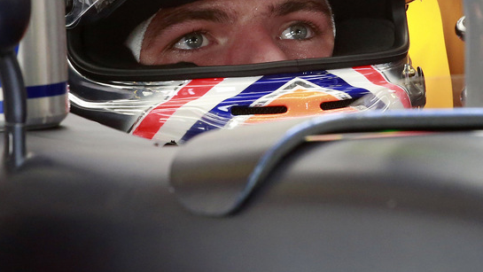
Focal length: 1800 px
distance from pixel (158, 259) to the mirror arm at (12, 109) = 17.3 cm.
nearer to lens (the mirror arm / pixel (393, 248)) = Pixel (393, 248).
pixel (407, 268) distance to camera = 77.0 cm.
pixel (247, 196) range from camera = 82.0 cm.
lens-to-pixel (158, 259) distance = 87.5 cm.
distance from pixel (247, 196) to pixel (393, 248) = 7.9 cm.
